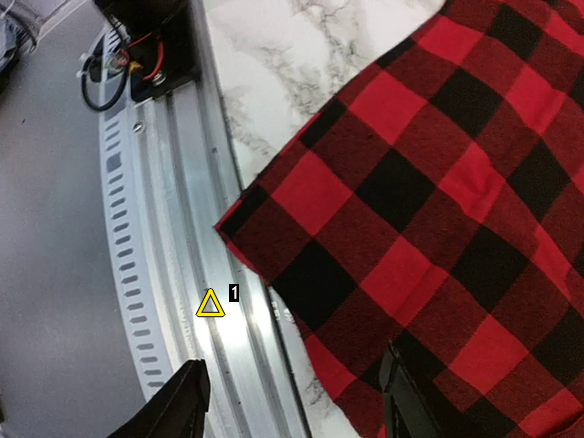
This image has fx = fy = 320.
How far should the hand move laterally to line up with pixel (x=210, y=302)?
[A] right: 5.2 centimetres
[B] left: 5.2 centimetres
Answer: [B] left: 5.2 centimetres
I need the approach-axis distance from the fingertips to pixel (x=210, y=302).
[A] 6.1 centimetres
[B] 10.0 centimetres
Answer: [B] 10.0 centimetres
